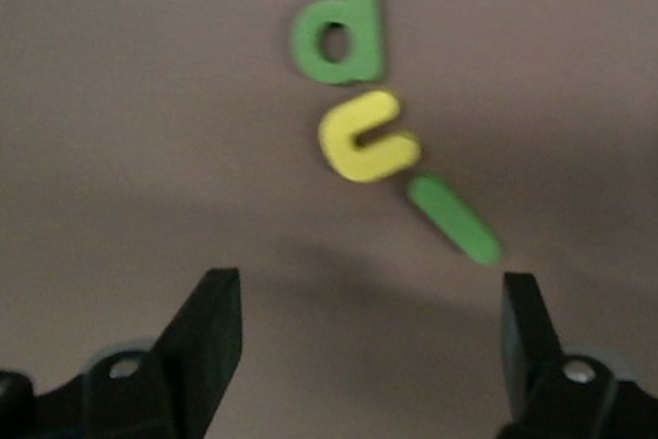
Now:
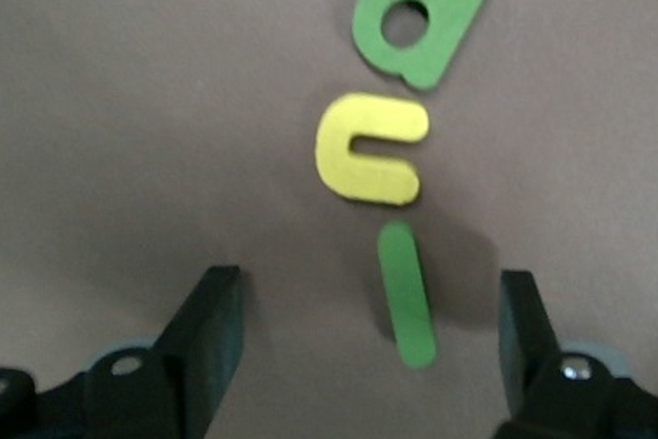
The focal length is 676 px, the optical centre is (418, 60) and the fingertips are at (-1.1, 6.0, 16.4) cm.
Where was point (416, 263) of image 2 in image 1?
[446, 196]
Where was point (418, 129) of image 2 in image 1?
[393, 108]
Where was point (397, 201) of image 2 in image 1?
[410, 164]
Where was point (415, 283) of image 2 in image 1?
[458, 209]
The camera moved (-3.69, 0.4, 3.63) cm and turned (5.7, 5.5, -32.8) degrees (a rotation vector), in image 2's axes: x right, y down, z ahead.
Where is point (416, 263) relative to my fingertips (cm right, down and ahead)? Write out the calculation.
Match in image 1: (446, 196)
Lens distortion: small
Without the rotation = (446, 196) rotated by (-5.7, -5.5, 32.8) degrees = (285, 240)
Disparity in x = 285 − 416 = -131 px
Pixels from centre = 285 − 418 = -133 px
Depth = (focal length × move right − pixels from centre × move ahead) / disparity = (676 × (-3.69) − (-133) × 3.63) / (-131) = (-2494.44 − (-482.79)) / (-131) = -2011.65 / (-131) = 15.4 cm
Right of the camera = (x − centre x) × depth / focal length = (416 − 418) × 15.4 / 676 = 0.0 cm
Down from the camera = (y − centre y) × depth / focal length = (263 − 60) × 15.4 / 676 = 4.6 cm
Offset = (right, down, depth) − fingertips = (0.0, 4.6, 15.4) − (-1.1, 6.0, 16.4) = (1.1, -1.4, -1.0) cm
Would closing now pinch that exact spot? maybe
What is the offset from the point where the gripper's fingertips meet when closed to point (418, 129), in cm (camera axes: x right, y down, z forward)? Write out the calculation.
Match in image 1: (393, 108)
Lens distortion: small
Without the rotation = (393, 108) rotated by (-5.7, -5.5, 32.8) degrees = (289, 133)
Disparity in x = 289 − 418 = -129 px
Pixels from centre = 289 − 418 = -129 px
Depth = (focal length × move right − pixels from centre × move ahead) / disparity = (676 × (-3.69) − (-129) × 3.63) / (-129) = (-2494.44 − (-468.27)) / (-129) = -2026.17 / (-129) = 15.7 cm
Right of the camera = (x − centre x) × depth / focal length = (418 − 418) × 15.7 / 676 = 0.0 cm
Down from the camera = (y − centre y) × depth / focal length = (129 − 60) × 15.7 / 676 = 1.6 cm
Offset = (right, down, depth) − fingertips = (0.0, 1.6, 15.7) − (-1.1, 6.0, 16.4) = (1.1, -4.4, -0.7) cm
Would closing now pinch that exact spot? no
